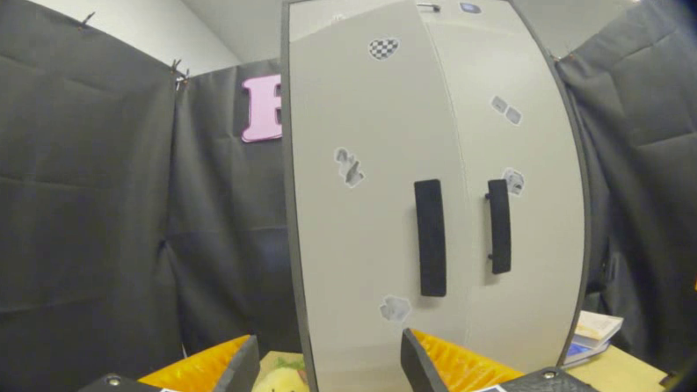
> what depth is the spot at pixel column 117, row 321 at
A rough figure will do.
about 62 cm
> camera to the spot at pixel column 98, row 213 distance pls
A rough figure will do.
about 67 cm
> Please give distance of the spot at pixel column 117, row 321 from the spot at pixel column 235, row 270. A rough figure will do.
about 53 cm
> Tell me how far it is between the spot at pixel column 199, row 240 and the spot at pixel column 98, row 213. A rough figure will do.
about 44 cm
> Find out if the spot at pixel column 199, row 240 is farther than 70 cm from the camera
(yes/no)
yes
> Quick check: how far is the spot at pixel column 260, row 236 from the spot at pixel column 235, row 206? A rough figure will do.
about 17 cm
